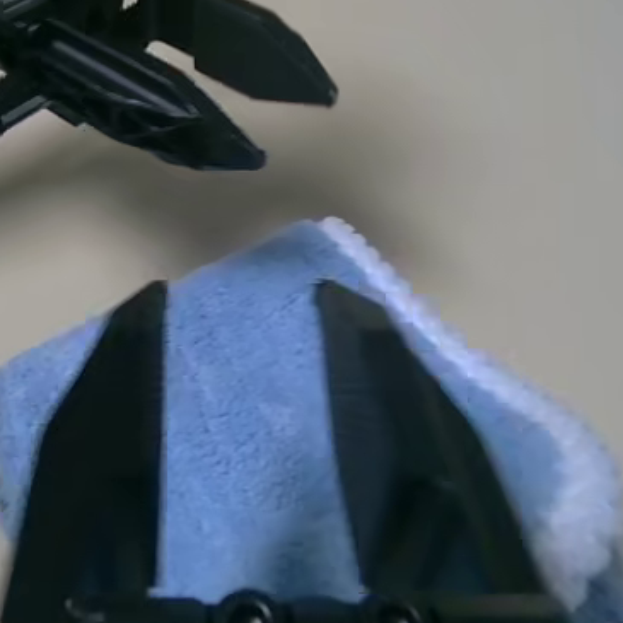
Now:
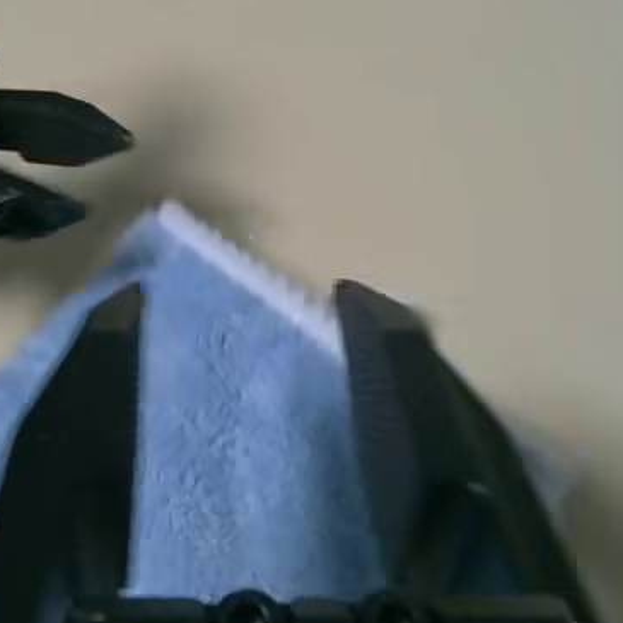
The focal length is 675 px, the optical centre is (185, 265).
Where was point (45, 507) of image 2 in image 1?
on the gripper
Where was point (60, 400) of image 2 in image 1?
on the gripper
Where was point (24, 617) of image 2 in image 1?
on the gripper
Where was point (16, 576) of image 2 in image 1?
on the gripper
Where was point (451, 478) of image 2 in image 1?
on the gripper
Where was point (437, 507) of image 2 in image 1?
on the gripper
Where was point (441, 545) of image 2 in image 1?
on the gripper
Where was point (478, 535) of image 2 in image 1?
on the gripper
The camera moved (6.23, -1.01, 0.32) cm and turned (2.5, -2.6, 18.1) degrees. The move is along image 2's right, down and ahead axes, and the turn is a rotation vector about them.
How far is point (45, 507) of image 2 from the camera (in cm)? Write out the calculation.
Same point in image 1: it moves with the camera, so can't triangulate
Depth by eye ≈ 7.7 cm
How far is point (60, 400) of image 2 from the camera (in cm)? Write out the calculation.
Same point in image 1: it moves with the camera, so can't triangulate
Depth by eye ≈ 9.4 cm
